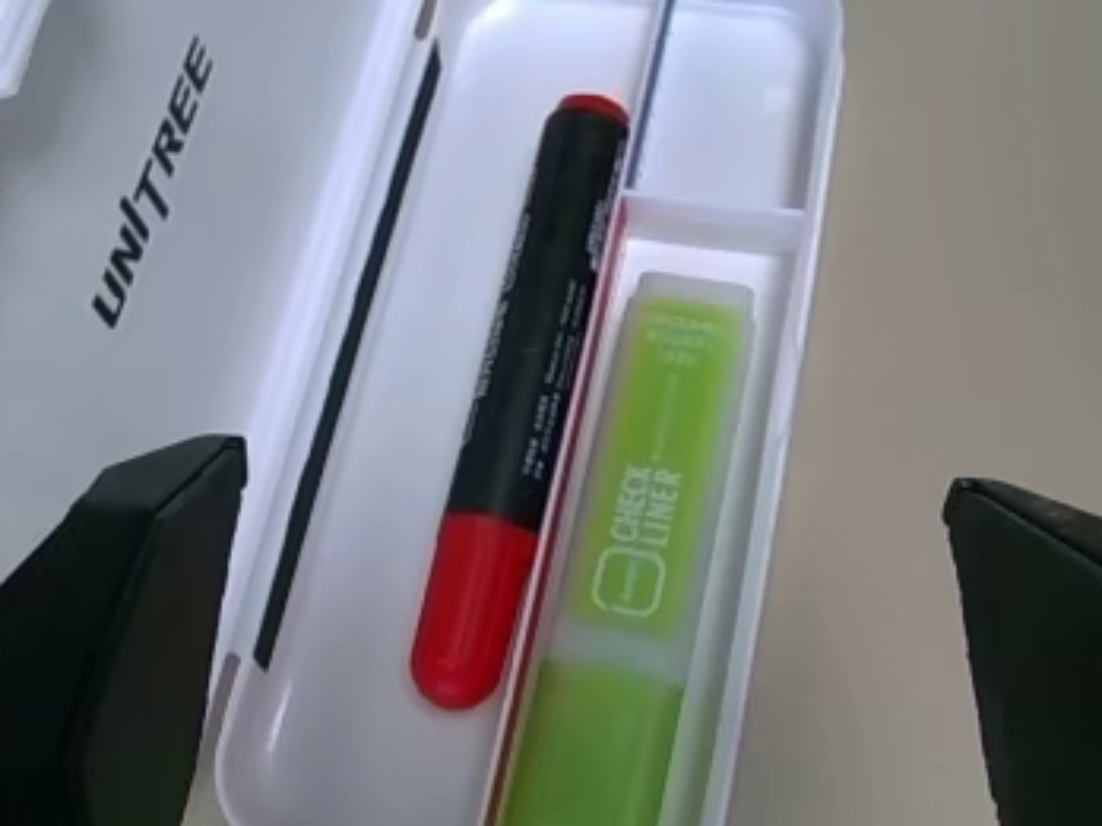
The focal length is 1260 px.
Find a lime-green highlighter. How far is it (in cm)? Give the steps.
Position in the image: (593, 748)
Endpoints: (569, 563), (705, 591)
Span in pixels = √((705 − 569)² + (591 − 563)²) = 139 px
Physical span ≈ 2.4 cm
Distance = focal length × physical span / span in pixels = 1260 × 2.4 / 139 = 21.8 cm
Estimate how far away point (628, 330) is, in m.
0.24
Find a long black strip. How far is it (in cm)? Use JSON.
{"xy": [419, 118], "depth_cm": 27.1}
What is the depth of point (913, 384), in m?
0.24
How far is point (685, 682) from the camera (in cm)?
21.7
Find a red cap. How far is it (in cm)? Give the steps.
Position in the image: (482, 568)
Endpoints: (446, 708), (494, 518)
Span in pixels = √((494 − 446)² + (708 − 518)²) = 196 px
Physical span ≈ 3.5 cm
Distance = focal length × physical span / span in pixels = 1260 × 3.5 / 196 = 22.5 cm
